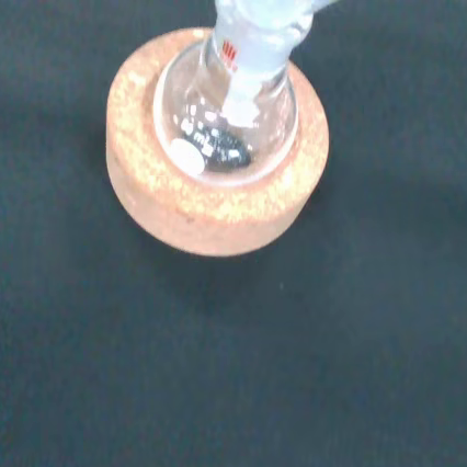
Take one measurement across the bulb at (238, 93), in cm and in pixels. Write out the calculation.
Real span ≈ 4.7 cm
Endpoints: (158, 82), (295, 101)
Span in the image = √((295 - 158)² + (101 - 82)²) = 138 px
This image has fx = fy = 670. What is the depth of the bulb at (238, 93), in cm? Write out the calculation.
Depth = focal length · real span / span in the image = 670 · 4.7 / 138 = 22.8 cm
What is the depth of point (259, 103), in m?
0.22
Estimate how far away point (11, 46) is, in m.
0.26
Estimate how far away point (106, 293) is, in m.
0.23
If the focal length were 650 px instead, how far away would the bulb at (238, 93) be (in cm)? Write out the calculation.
Depth = focal length · real span / span in the image = 650 · 4.7 / 138 = 22.1 cm
